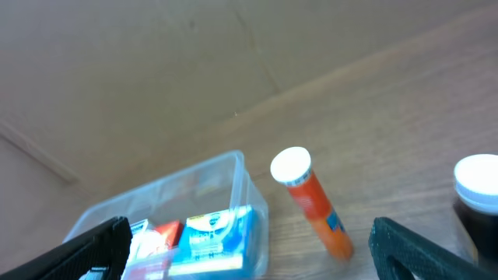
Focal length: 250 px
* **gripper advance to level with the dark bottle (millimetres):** 51
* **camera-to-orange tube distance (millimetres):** 213
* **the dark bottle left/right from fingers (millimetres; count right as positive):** 135
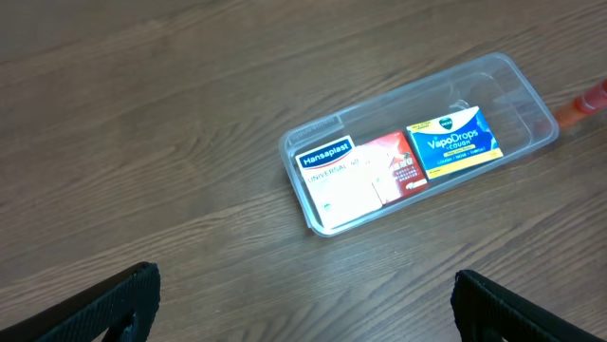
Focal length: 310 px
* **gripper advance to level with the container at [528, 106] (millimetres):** 310
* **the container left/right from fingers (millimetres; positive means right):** 281
